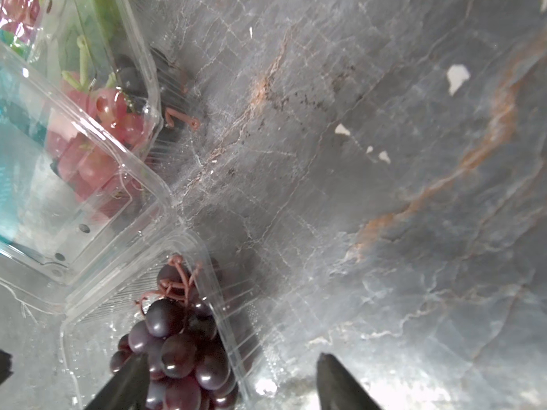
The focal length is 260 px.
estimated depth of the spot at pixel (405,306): 13.5 cm
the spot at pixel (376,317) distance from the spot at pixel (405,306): 1.4 cm
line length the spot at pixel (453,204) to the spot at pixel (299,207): 7.0 cm
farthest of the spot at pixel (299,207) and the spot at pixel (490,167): the spot at pixel (299,207)
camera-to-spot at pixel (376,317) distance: 14.0 cm
